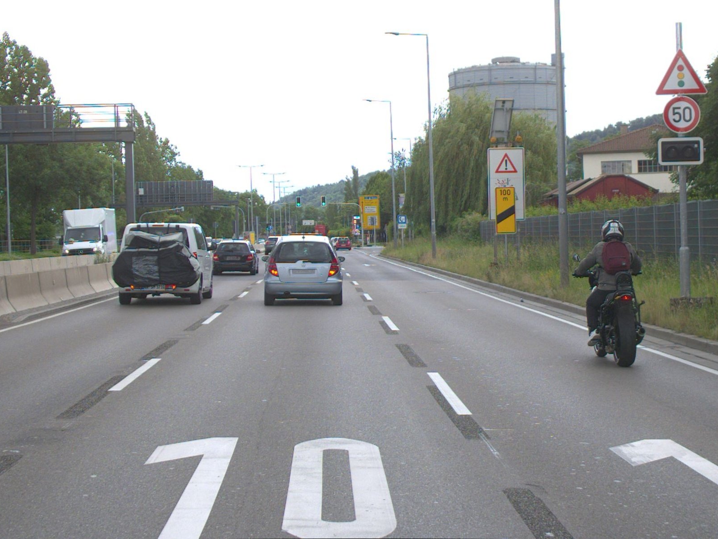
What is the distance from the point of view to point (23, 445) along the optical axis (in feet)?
36.7

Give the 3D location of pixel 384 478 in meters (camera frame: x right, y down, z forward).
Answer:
(0.16, 1.31, 9.76)

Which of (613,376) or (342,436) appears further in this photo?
(613,376)

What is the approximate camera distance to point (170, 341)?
877 inches

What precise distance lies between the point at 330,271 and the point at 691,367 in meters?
16.0

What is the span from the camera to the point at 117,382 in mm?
15949

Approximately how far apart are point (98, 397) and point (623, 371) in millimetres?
6163

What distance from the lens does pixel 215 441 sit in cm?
1132

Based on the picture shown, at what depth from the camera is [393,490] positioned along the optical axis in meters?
9.24

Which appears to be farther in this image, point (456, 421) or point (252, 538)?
point (456, 421)

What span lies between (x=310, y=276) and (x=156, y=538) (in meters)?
25.6

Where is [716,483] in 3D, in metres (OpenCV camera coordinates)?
(2.23, 1.33, 9.61)

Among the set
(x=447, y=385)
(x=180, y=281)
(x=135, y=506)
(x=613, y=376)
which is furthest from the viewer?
(x=180, y=281)

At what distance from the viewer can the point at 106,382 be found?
16.0 m

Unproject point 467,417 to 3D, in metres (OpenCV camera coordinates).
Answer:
(0.92, 1.24, 13.03)

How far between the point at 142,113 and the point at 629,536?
184ft

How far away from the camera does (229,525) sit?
26.5 feet

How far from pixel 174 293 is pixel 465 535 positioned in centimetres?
2627

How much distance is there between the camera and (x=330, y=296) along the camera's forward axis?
33.6 meters

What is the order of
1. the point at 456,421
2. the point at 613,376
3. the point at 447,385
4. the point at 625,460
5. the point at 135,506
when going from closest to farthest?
the point at 135,506
the point at 625,460
the point at 456,421
the point at 447,385
the point at 613,376

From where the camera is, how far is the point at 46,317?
95.2ft

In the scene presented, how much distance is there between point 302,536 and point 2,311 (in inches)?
813
